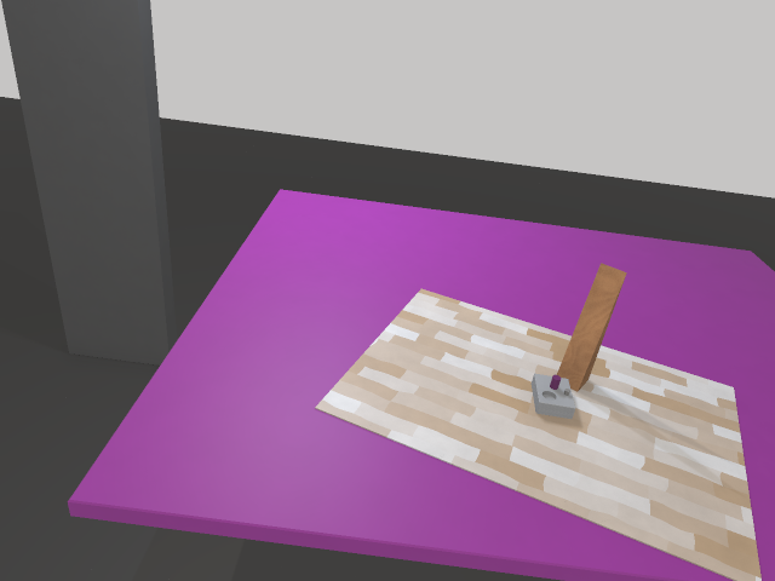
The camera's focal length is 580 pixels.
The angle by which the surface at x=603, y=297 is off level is 77 deg.
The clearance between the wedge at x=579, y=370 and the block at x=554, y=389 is 0.9 cm.
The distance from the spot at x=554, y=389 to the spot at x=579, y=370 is 6.5 cm.
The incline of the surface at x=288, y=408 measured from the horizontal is 0 deg.
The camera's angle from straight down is 61 deg.
